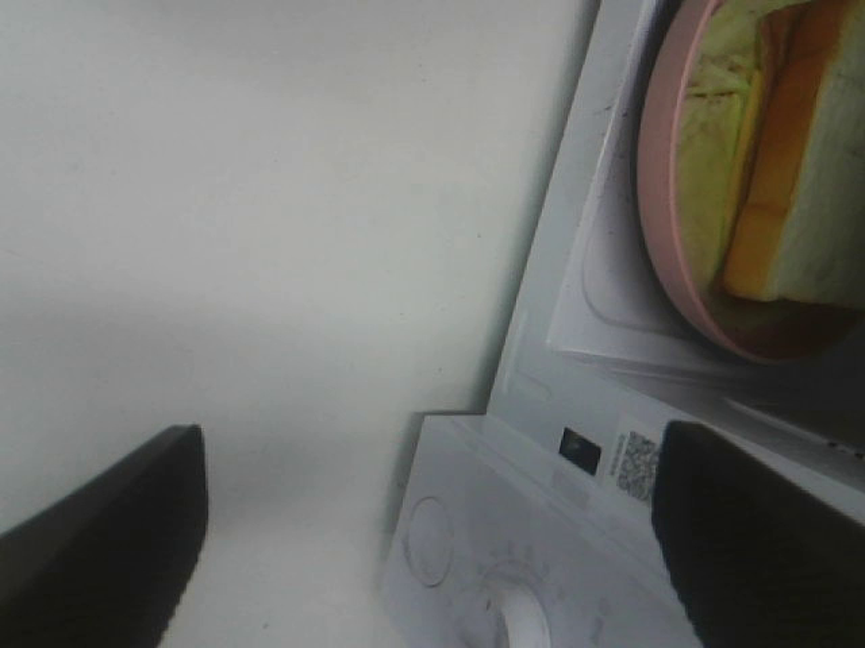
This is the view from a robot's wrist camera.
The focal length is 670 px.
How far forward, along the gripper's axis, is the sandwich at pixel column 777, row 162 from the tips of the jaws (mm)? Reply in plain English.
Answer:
The approach depth from the fingertips to the sandwich at pixel column 777, row 162 is about 182 millimeters.
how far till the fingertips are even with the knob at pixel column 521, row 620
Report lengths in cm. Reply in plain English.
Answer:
Projected onto the approach axis, the distance from the fingertips to the knob at pixel column 521, row 620 comes to 7.3 centimeters.
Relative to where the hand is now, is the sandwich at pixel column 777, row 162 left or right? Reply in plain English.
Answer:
To center on the sandwich at pixel column 777, row 162, the arm must translate right.
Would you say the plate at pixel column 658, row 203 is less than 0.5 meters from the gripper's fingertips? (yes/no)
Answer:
Yes
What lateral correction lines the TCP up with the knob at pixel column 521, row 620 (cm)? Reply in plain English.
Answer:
For the fingers to line up with the knob at pixel column 521, row 620, the hand should shift 3.1 centimeters right.
